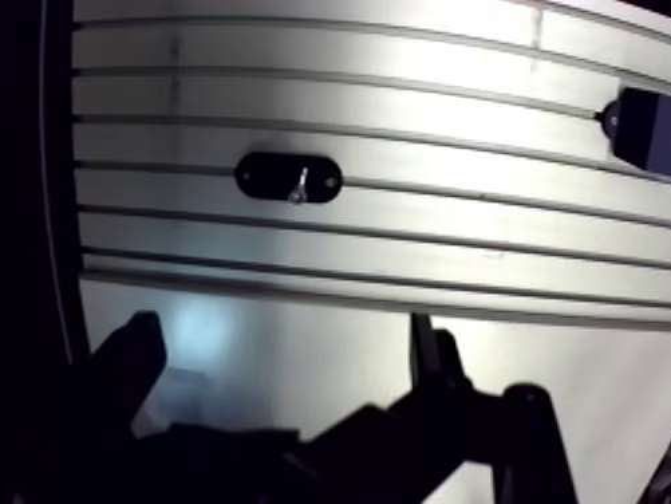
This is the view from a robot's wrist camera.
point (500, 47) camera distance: 17.4 inches
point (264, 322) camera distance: 21.5 inches
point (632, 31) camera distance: 16.5 inches
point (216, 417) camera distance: 23.6 inches
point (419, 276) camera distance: 20.8 inches
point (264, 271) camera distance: 21.3 inches
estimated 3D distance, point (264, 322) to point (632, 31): 19.5 inches
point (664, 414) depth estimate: 22.4 inches
